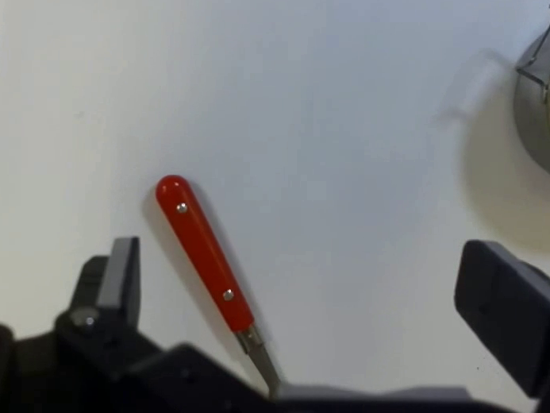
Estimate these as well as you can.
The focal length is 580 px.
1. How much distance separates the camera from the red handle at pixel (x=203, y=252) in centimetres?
28.7 centimeters
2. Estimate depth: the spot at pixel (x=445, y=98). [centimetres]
30.5 centimeters
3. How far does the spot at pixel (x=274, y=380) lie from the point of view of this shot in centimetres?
31.0 centimeters
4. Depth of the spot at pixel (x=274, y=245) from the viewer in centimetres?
30.3 centimeters
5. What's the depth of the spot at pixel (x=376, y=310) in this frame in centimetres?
31.9 centimeters
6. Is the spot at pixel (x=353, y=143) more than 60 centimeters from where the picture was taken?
nope
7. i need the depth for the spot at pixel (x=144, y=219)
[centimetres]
28.8 centimeters
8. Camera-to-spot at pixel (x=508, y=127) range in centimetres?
31.4 centimeters
